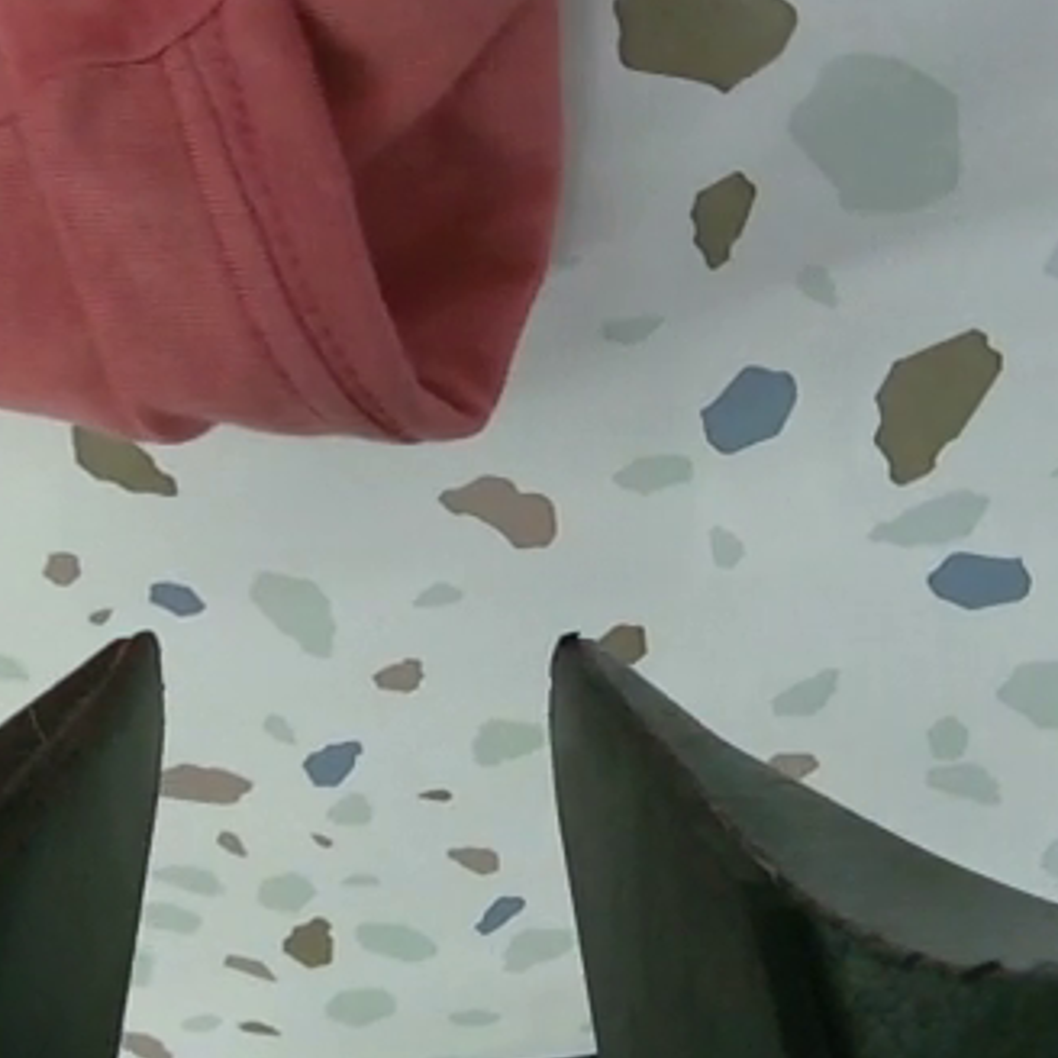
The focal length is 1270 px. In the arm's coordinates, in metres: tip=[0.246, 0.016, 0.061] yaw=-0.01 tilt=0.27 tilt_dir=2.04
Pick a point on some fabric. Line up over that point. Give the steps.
Fabric: at (91, 75)
Going straight down, the gripper lands at: (402, 414)
Gap right in the picture ≈ -0.035 m
Gap up in the picture ≈ 0.058 m
Picture right, in the arm's axes = (cos(yaw), sin(yaw)) = (cos(-0.01), sin(-0.01)) = (1.000, -0.010)
Picture up, in the arm's axes = (-sin(yaw), cos(yaw)) = (0.010, 1.000)
Move = gap right × picture right + gap up × picture up = -0.035 × (1.000, -0.010) + 0.058 × (0.010, 1.000) = (-0.034, 0.058) m
Goal = tip + move = (0.246, 0.016) + (-0.034, 0.058) = (0.212, 0.074) m
Length of the move = √((-0.034)² + 0.058²) = 0.067 m
Lined up before moving (within 0.02 m)? 0.067 ≥ 0.02, so no
